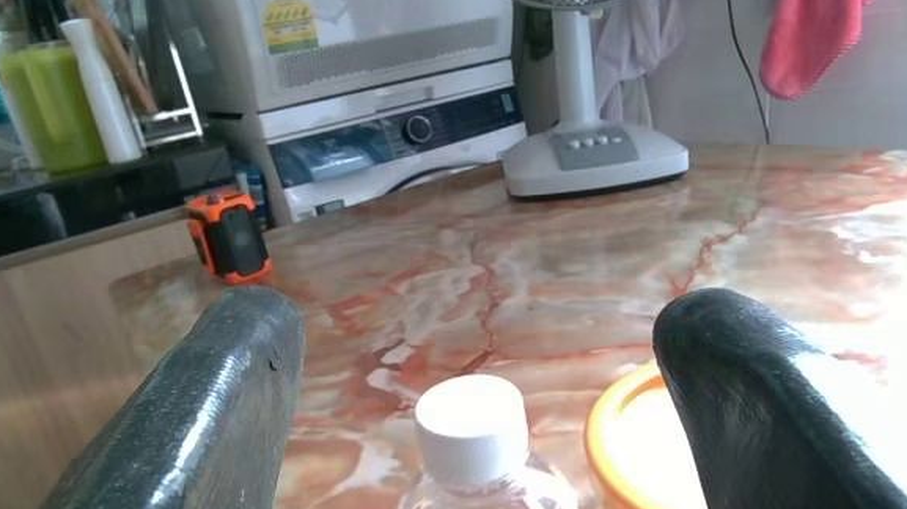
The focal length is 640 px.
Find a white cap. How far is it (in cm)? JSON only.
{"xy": [472, 417], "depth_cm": 17.1}
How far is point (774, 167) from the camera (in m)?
0.802
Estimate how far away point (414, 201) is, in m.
0.931
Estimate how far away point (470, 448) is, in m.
0.167
